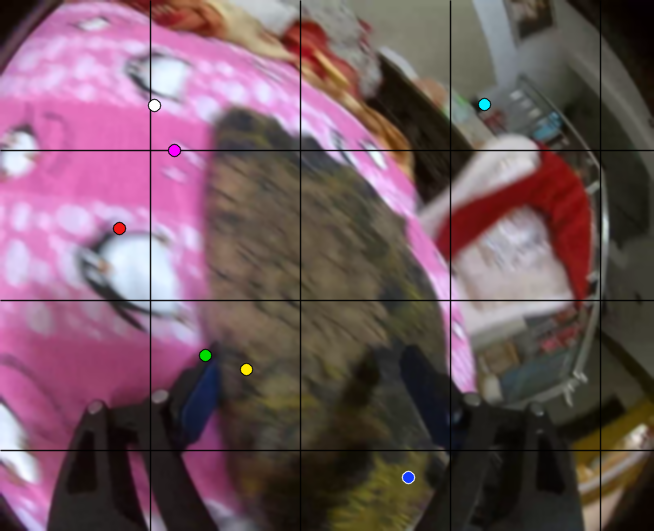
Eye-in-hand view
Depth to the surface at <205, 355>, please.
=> 8.7 cm.
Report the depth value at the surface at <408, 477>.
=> 10.2 cm.
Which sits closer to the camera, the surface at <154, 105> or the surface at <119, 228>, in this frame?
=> The surface at <119, 228>.
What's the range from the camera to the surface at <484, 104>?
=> 144.9 cm.
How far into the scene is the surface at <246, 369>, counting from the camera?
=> 9.0 cm.
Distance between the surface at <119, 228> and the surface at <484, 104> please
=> 261.5 cm.
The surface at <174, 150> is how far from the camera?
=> 11.0 cm.
